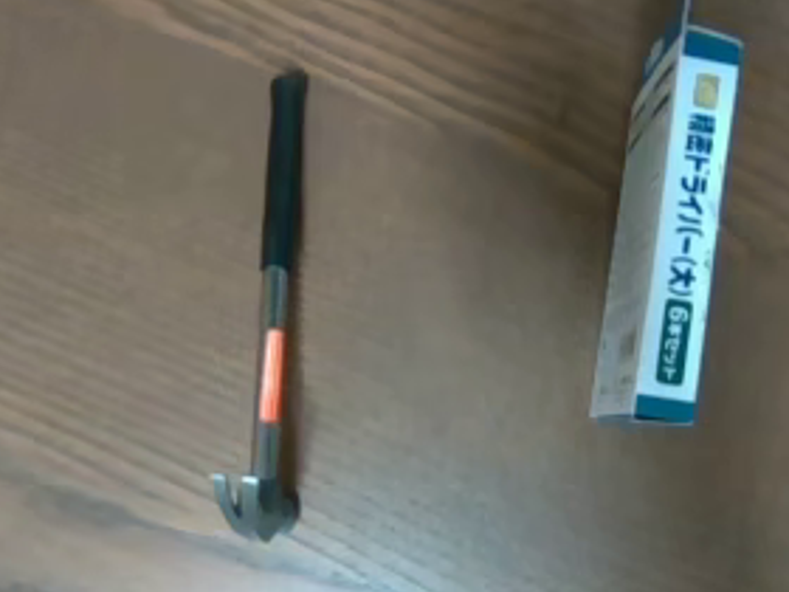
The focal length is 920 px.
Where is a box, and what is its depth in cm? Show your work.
Location: (683, 119)
Edge pixels: (641, 421), (695, 27)
Apparent size = sqrt((695 - 641)^2 + (421 - 27)^2) = 398 px
True size: about 13.4 cm
Depth = focal length * true size / apparent size = 920 * 13.4 / 398 = 31.0 cm
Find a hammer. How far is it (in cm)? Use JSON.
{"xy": [255, 503], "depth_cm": 32.2}
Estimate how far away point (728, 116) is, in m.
0.307
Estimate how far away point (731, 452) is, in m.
0.375
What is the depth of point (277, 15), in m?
0.385
